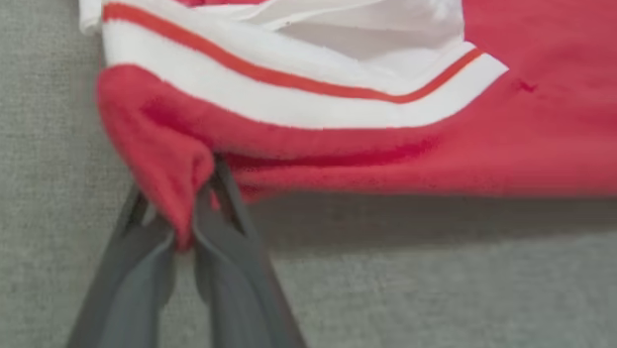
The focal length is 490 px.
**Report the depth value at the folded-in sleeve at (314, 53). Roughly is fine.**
around 0.16 metres

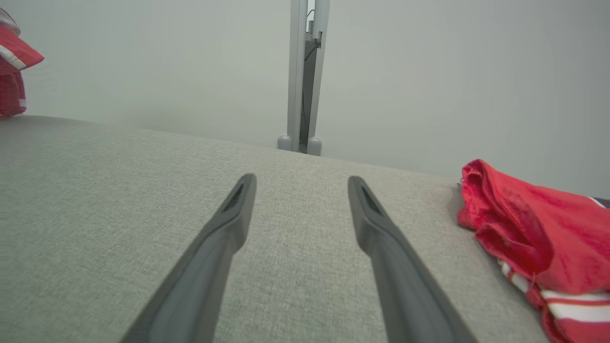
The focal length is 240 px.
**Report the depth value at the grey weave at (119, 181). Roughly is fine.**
around 0.22 metres

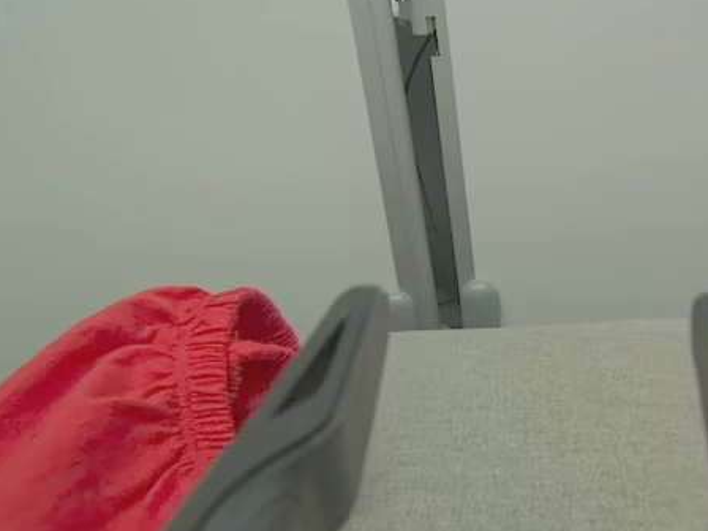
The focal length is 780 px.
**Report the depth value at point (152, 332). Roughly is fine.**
around 0.30 metres

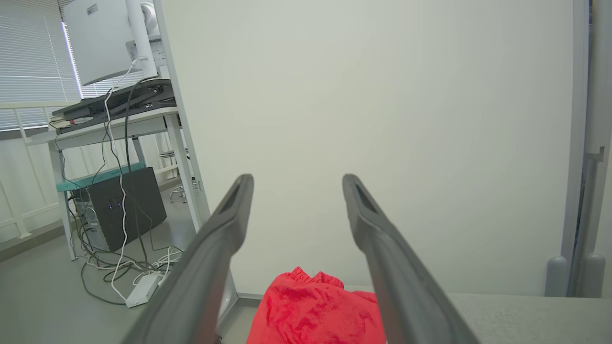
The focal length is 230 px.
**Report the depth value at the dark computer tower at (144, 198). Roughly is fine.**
around 1.78 metres

